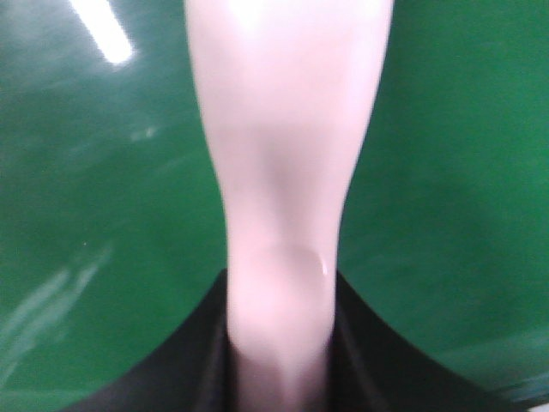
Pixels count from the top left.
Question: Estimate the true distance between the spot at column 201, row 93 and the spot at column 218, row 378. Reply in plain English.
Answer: A straight line from the spot at column 201, row 93 to the spot at column 218, row 378 would be 67 millimeters long.

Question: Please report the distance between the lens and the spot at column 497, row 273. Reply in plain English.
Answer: Seen from the camera, the spot at column 497, row 273 lies at a depth of 234 millimeters.

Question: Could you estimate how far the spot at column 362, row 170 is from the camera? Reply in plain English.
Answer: The distance from the camera to the spot at column 362, row 170 is 204 millimeters.

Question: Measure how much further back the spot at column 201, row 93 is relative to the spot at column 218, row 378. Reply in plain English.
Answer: The spot at column 201, row 93 is more remote from the camera than the spot at column 218, row 378 by 32 millimeters.

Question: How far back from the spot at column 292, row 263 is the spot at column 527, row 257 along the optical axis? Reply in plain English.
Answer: Taking the spot at column 292, row 263 as the reference, the spot at column 527, row 257 is farther away by 139 millimeters.

